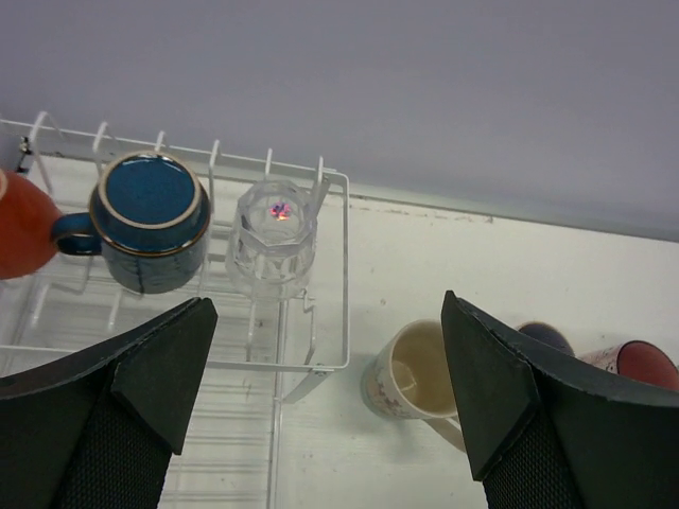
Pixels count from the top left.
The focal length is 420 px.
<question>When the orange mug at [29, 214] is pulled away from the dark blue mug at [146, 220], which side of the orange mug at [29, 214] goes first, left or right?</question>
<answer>left</answer>
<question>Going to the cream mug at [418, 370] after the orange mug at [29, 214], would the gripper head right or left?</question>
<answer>right</answer>
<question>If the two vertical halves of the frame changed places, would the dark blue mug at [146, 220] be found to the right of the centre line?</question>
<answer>yes</answer>
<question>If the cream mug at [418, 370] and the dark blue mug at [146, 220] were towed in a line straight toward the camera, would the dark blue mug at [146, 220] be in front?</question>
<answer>yes</answer>
